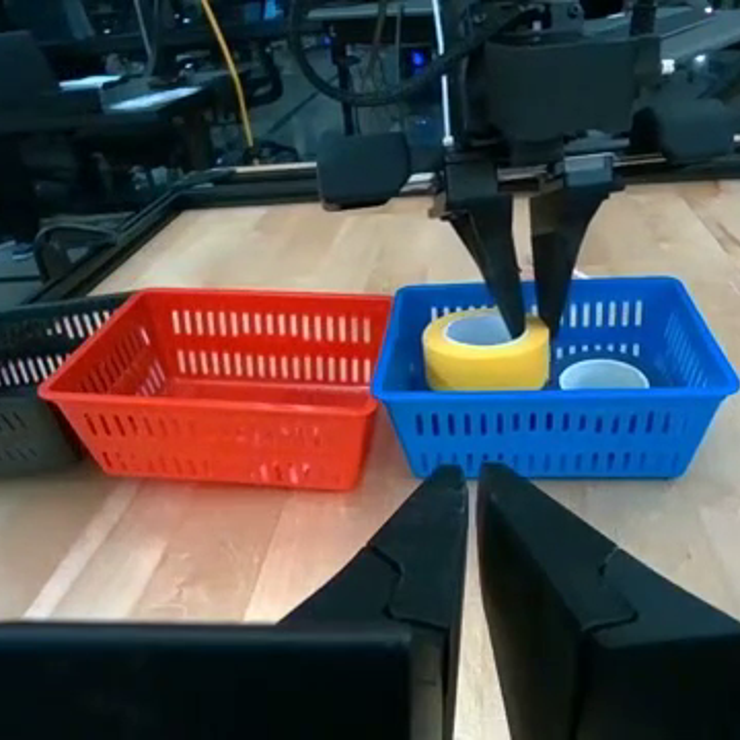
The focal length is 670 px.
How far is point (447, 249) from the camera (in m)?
0.58
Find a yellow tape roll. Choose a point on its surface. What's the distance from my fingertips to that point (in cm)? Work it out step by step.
Where the fingertips would meet: pixel (466, 493), depth ≈ 11.0 cm
Yellow tape roll: pixel (477, 360), depth ≈ 32.3 cm
Ahead = object depth − fingertip depth = 32.3 − 11.0 = 21.3 cm
Right of the fingertips ≈ 2.5 cm
Down from the fingertips ≈ -2.7 cm
Distance = √(ahead² + right² + down²) = √(21.3² + 2.5² + (-2.7)²) = 21.6 cm
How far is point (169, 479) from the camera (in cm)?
34.0
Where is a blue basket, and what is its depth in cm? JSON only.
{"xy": [560, 432], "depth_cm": 29.3}
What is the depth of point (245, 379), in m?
0.41
